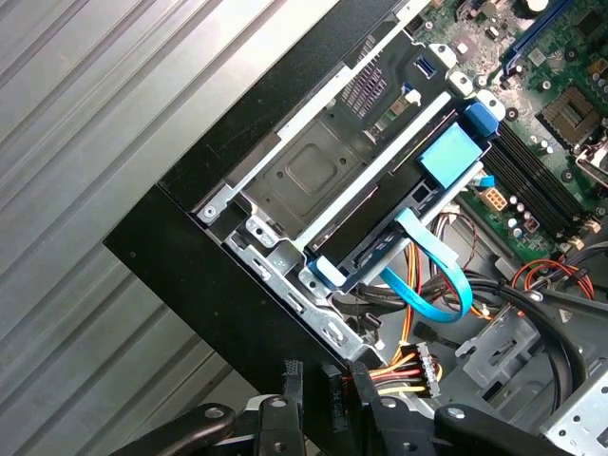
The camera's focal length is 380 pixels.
What's the actual width across the processor chip located at (x=571, y=116)? A rough figure will do.
0.04 m
